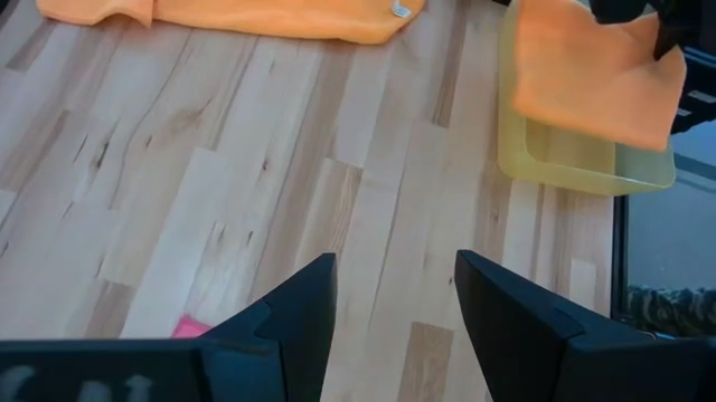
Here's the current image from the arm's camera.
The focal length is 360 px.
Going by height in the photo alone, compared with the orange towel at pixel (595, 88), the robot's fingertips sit lower.
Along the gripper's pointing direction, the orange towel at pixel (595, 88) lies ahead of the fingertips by 0.297 meters.
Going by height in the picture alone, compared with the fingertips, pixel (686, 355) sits lower.
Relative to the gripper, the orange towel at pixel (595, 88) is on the right.
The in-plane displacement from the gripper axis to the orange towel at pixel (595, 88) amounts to 0.233 meters to the right and 0.042 meters up.
